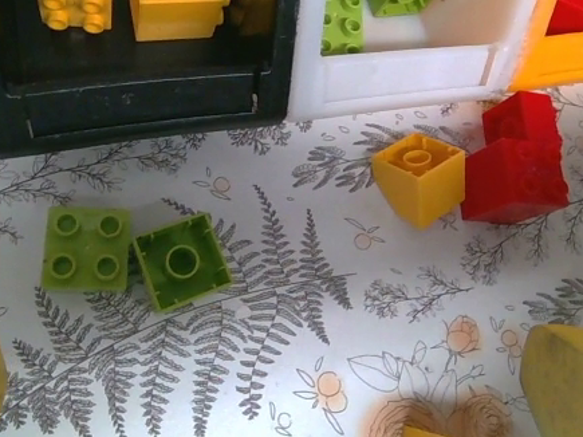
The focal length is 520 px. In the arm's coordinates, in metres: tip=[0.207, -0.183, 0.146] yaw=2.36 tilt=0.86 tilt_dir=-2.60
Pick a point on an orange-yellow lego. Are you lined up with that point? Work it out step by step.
Orange-yellow lego: pixel (418, 177)
Going straight down, the gripper lands at: (171, 359)
Offset right in the image ≈ 0.104 m
Offset up in the image ≈ 0.077 m
Image right, in the arm's axes = (cos(yaw), sin(yaw)) = (cos(2.36), sin(2.36)) = (-0.710, 0.704)
Image up, in the arm's axes = (-sin(yaw), cos(yaw)) = (-0.704, -0.710)
Move = offset right × image right + offset up × image up = 0.104 × (-0.710, 0.704) + 0.077 × (-0.704, -0.710) = (-0.128, 0.019) m
New position = tip + move = (0.207, -0.183) + (-0.128, 0.019) = (0.079, -0.164) m
Distance to move = √((-0.128)² + 0.019²) = 0.129 m
Lined up (within 0.02 m)? 0.129 ≥ 0.02, so no
